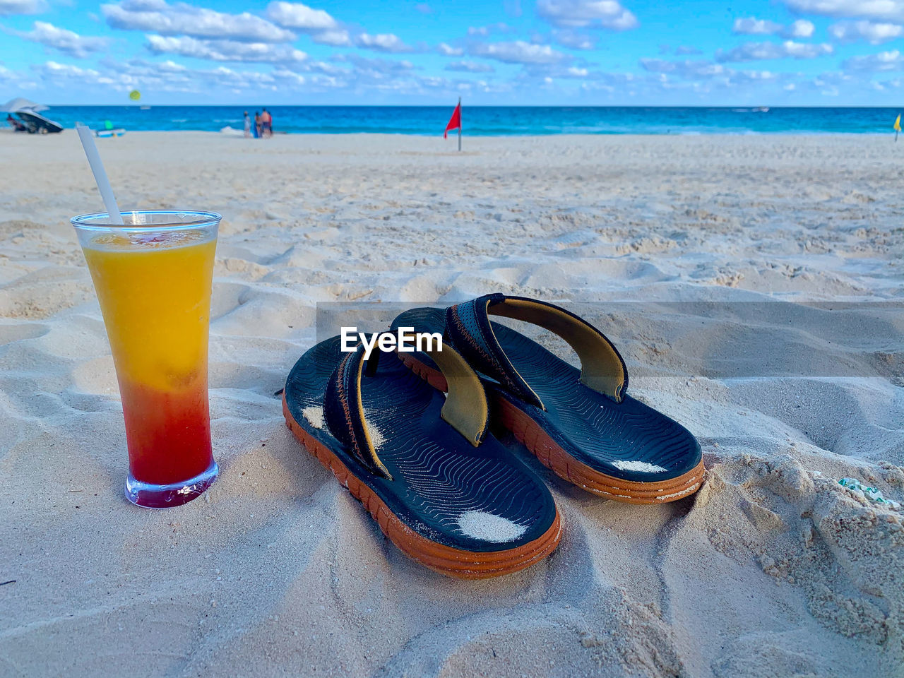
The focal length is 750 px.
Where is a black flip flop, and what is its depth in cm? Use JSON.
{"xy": [566, 400], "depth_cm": 56.4}
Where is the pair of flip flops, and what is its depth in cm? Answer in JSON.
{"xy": [453, 443], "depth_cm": 50.7}
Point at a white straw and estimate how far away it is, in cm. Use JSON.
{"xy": [99, 173], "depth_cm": 41.9}
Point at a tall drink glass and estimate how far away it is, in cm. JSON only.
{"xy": [158, 342], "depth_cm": 43.0}
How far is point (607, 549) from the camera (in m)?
0.440
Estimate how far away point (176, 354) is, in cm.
44.0
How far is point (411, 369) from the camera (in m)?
0.601
